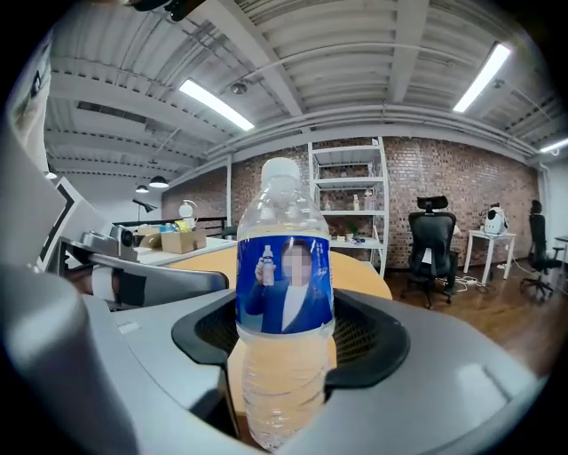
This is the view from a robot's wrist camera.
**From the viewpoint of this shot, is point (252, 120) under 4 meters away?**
yep

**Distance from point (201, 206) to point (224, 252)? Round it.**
3.7 meters

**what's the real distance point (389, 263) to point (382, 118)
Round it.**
2.4 meters

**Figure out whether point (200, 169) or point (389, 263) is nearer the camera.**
point (389, 263)

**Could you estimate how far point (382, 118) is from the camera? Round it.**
1.5 meters

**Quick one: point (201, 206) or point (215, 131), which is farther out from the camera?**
point (201, 206)

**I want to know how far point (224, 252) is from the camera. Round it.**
0.8 meters

